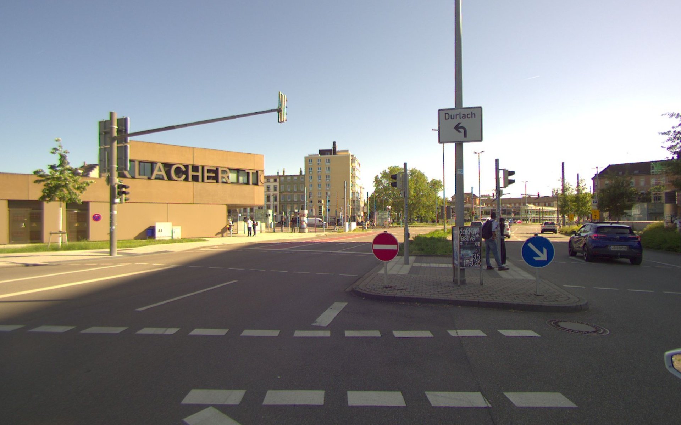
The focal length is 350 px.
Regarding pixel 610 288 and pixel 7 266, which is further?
pixel 7 266

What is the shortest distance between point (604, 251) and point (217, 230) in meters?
27.5

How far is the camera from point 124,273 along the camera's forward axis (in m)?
8.95

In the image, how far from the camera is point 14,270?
9756 mm

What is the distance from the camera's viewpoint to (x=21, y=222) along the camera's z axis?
23607 millimetres

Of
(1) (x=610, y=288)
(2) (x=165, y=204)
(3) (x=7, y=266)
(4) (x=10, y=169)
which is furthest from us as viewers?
(2) (x=165, y=204)

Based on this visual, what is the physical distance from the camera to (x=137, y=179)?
27.3m

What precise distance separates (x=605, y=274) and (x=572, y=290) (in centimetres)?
372

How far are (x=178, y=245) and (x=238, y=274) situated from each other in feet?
38.4

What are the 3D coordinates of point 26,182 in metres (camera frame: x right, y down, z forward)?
(-21.35, -2.08, 23.52)

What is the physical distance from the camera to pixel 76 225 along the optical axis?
25.3m

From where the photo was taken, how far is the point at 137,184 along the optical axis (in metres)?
27.2

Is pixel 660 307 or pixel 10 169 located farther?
pixel 10 169

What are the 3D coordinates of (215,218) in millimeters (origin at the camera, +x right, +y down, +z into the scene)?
(-11264, 313, 30838)

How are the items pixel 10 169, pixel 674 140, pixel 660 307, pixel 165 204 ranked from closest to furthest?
pixel 660 307 → pixel 674 140 → pixel 10 169 → pixel 165 204

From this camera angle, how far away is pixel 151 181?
28.0 meters

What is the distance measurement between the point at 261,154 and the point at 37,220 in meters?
17.3

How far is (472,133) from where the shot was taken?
7751mm

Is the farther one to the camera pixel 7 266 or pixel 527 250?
pixel 7 266

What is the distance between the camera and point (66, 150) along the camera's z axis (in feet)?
62.6

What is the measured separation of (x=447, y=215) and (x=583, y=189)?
14.7m

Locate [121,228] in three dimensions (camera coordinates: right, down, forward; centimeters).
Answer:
(-1694, 97, 2665)

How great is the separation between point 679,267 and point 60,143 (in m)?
28.4
